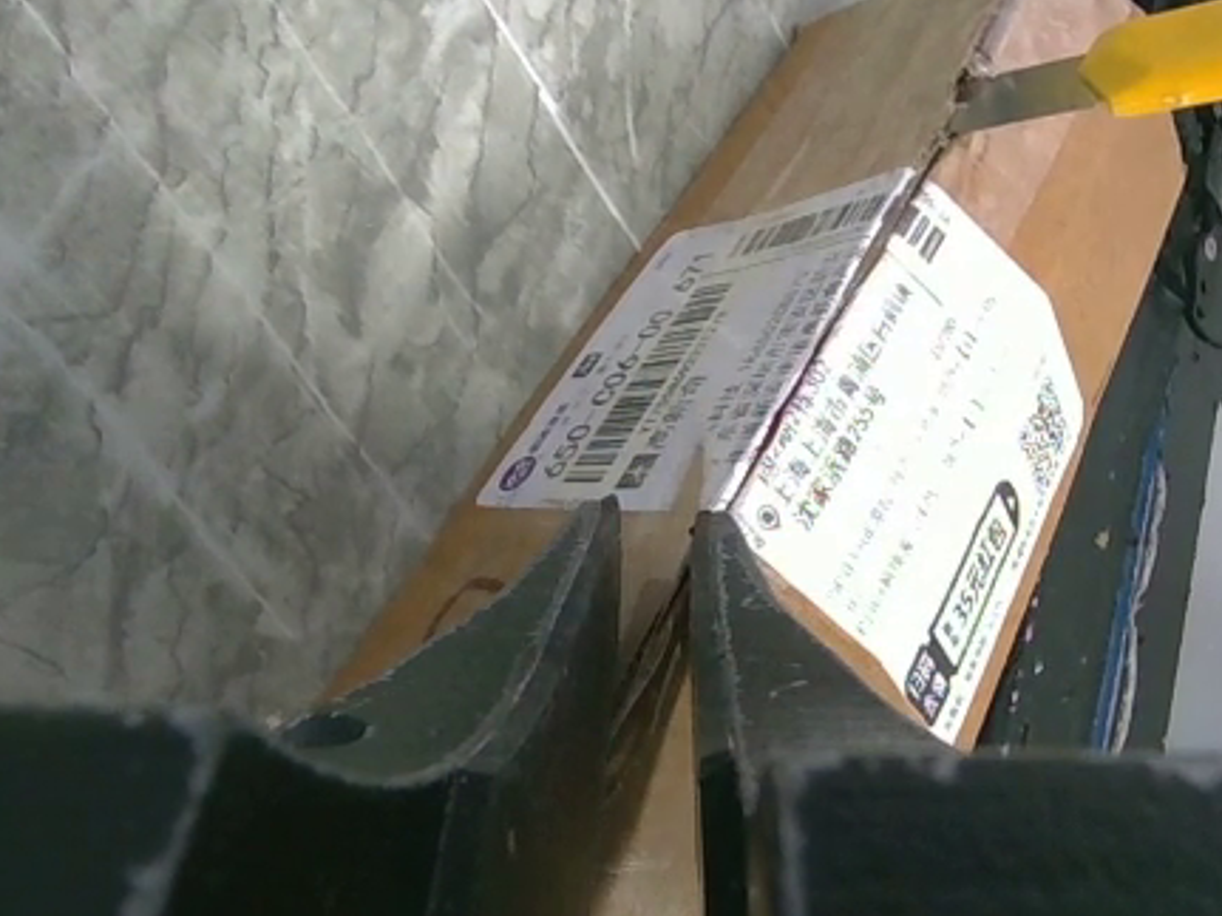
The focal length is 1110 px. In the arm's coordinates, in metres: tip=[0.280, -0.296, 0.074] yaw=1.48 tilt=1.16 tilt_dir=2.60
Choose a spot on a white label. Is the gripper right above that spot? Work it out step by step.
White label: at (900, 494)
Spot straight below the gripper: (400, 524)
Offset right in the picture ~ 0.044 m
Offset up in the picture ~ 0.006 m
Picture right, in the arm's axes = (cos(yaw), sin(yaw)) = (cos(1.48), sin(1.48)) = (0.091, 0.996)
Picture up, in the arm's axes = (-sin(yaw), cos(yaw)) = (-0.996, 0.091)
Move = offset right * picture right + offset up * picture up = 0.044 * (0.091, 0.996) + 0.006 * (-0.996, 0.091) = (-0.002, 0.044) m
Target = tip + move = (0.280, -0.296) + (-0.002, 0.044) = (0.278, -0.252) m
Length of the move = sqrt((-0.002)**2 + 0.044**2) = 0.044 m
Lined up (within 0.02 m)? 0.044 >= 0.02, so no
